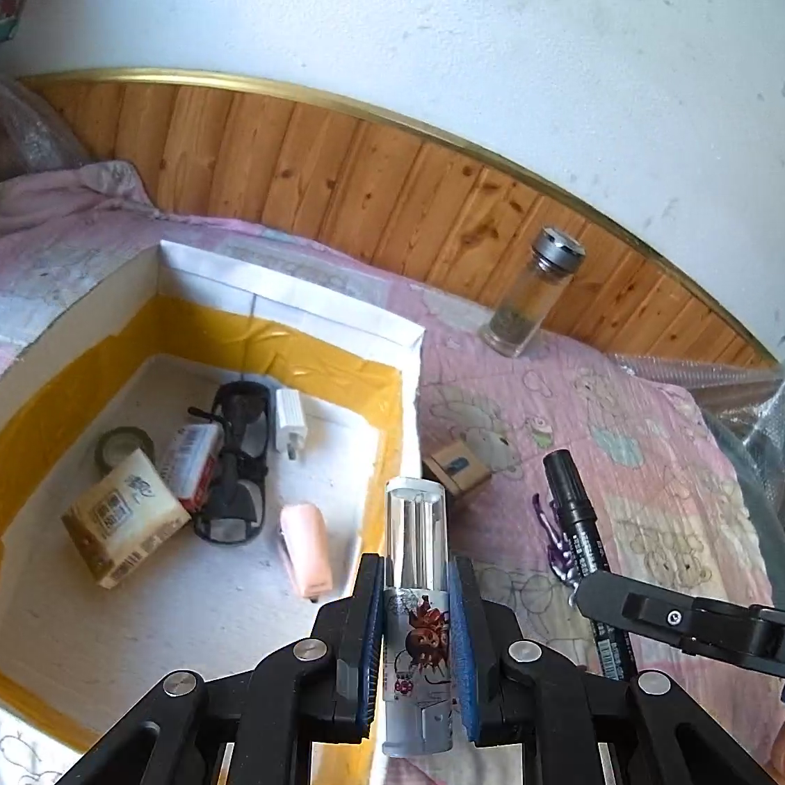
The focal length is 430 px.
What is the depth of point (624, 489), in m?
0.50
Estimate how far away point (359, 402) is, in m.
0.36
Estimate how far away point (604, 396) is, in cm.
63.6
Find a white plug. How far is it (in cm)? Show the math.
Position in the image: (288, 402)
Edges: (290, 389), (290, 459)
Span in pixels = 459 − 389 = 70 px
Physical span ≈ 5.7 cm
Depth = focal length × physical span / span in pixels = 430 × 5.7 / 70 = 35.0 cm
